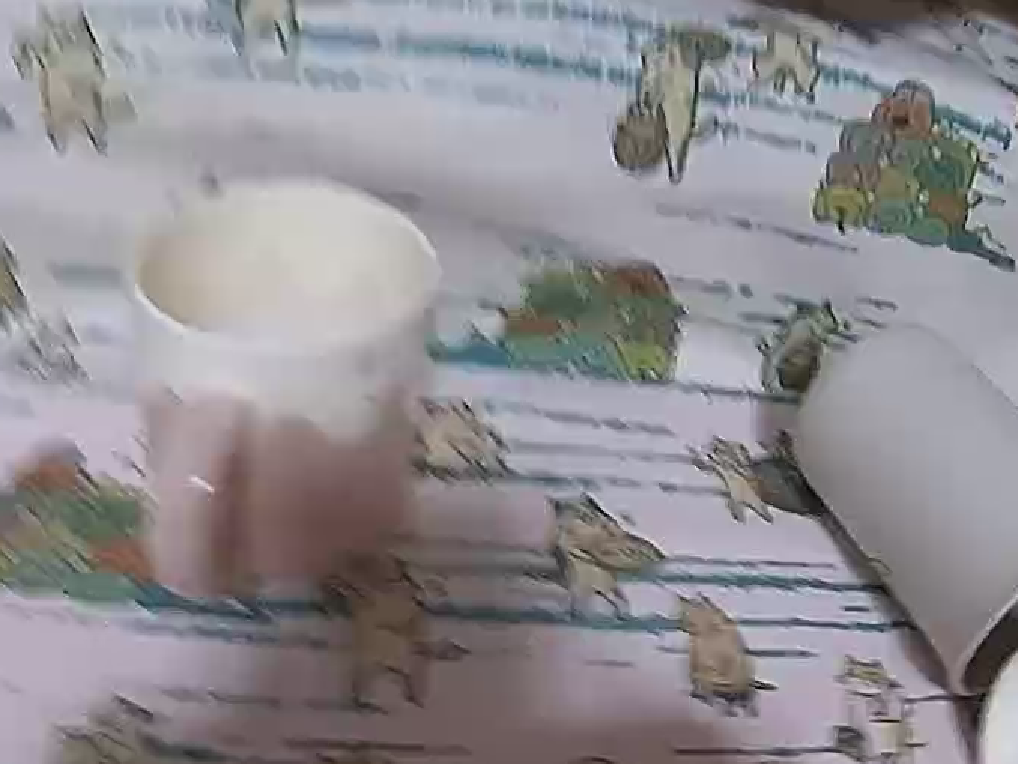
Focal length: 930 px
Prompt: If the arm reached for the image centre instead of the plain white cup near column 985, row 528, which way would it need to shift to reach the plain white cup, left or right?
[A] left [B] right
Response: B

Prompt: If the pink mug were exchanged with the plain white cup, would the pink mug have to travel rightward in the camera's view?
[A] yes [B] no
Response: A

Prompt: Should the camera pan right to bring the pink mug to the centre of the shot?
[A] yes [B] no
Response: B

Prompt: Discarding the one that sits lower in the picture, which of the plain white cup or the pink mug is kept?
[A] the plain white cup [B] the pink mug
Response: B

